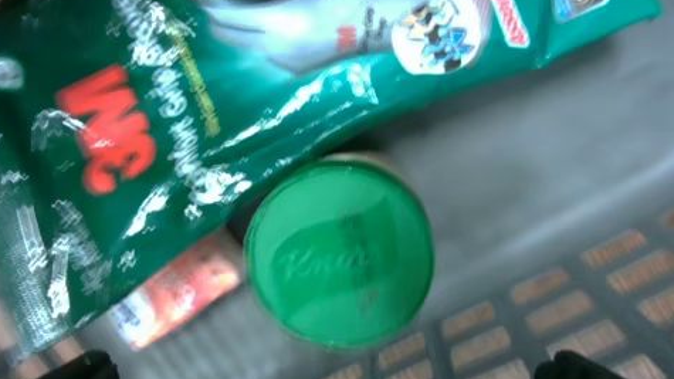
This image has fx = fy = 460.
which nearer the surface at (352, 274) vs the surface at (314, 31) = surface at (352, 274)
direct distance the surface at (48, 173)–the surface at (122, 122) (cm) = 4.0
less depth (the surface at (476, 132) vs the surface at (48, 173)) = surface at (48, 173)
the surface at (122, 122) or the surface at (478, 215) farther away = surface at (478, 215)
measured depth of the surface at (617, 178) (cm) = 22.2
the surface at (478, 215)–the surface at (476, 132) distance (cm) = 4.1
